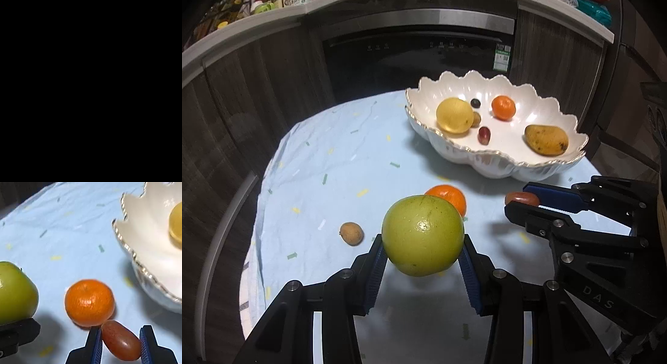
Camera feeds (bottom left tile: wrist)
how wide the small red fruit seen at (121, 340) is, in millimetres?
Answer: 17 mm
